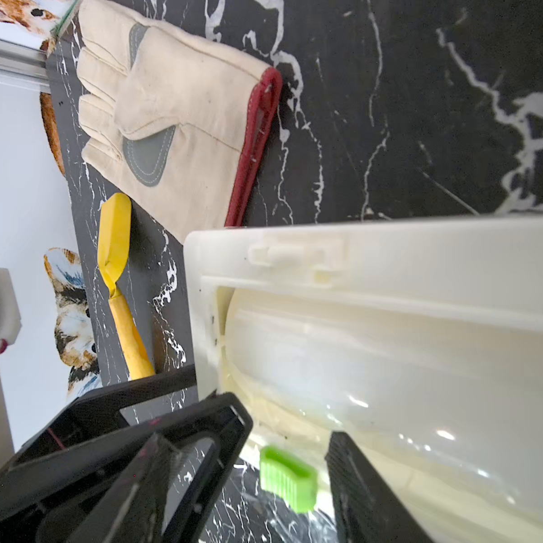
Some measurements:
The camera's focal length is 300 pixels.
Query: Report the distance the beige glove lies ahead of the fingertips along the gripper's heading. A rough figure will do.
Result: 18 centimeters.
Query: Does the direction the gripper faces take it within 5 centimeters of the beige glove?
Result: No.
